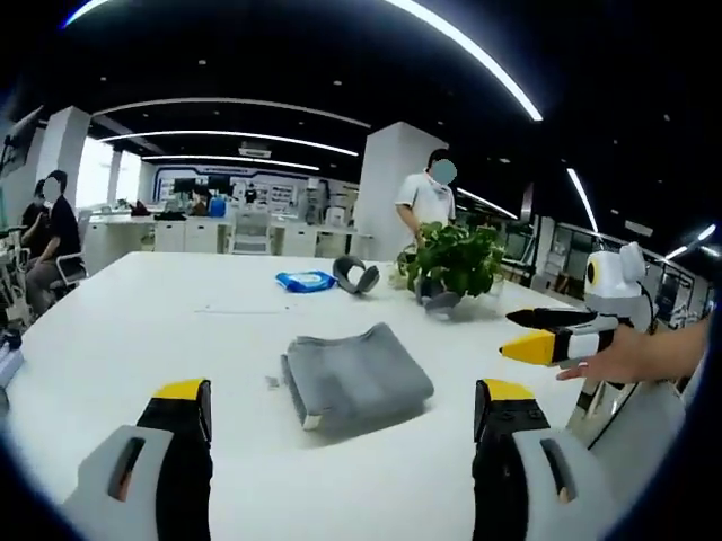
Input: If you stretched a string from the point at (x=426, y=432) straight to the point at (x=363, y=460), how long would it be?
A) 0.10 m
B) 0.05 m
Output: A
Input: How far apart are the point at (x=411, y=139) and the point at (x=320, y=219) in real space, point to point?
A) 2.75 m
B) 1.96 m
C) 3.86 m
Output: B
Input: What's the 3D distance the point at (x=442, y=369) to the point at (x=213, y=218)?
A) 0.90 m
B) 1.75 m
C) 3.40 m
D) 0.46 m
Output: C
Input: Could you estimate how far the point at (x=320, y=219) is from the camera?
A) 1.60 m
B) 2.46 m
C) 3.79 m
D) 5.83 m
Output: C
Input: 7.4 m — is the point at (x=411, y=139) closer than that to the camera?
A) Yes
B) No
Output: A
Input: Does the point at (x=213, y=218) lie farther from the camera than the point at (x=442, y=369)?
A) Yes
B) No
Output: A
